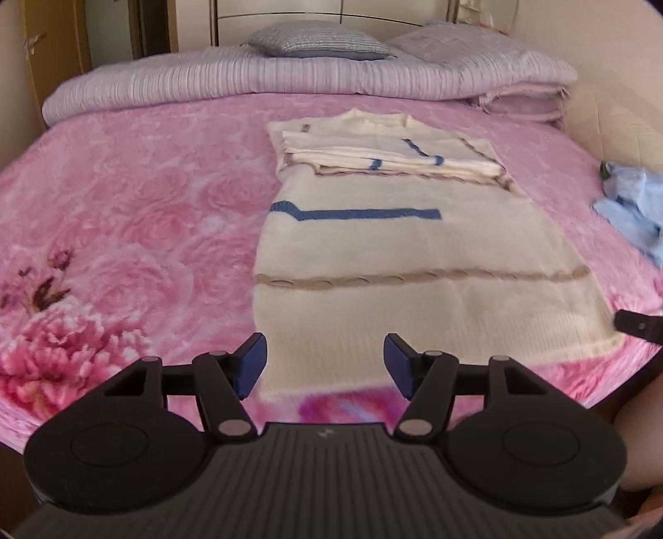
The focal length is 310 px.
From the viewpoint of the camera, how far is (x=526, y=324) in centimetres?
26.2

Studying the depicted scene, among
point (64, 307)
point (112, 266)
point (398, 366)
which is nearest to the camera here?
point (398, 366)

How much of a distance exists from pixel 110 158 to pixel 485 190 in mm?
729

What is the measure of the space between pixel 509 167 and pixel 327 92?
53.0 centimetres

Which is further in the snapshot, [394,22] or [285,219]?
[394,22]

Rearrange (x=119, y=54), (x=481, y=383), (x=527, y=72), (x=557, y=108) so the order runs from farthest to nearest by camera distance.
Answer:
(x=119, y=54)
(x=557, y=108)
(x=527, y=72)
(x=481, y=383)

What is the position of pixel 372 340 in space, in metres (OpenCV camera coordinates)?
(0.040, 0.063, 0.250)

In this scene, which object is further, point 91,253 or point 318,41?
point 318,41

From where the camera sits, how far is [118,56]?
218.0 centimetres

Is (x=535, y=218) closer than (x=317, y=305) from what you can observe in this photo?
No

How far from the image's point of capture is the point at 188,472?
0.144 feet

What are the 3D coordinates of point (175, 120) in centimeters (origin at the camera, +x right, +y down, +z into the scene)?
(-37.4, -36.0, 65.0)

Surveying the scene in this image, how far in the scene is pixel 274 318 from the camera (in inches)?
10.12

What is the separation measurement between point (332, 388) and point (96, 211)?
0.430m

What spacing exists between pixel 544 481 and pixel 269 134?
24.01 inches

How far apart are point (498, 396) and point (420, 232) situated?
0.304 meters

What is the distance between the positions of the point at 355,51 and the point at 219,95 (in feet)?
1.462

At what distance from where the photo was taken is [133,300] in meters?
0.269

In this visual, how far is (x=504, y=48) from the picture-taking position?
2.471 feet

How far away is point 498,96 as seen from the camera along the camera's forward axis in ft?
2.736

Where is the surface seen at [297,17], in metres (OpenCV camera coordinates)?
(-0.191, -1.717, 1.637)

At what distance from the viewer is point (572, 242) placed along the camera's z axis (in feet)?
1.279

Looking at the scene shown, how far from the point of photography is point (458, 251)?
1.089ft
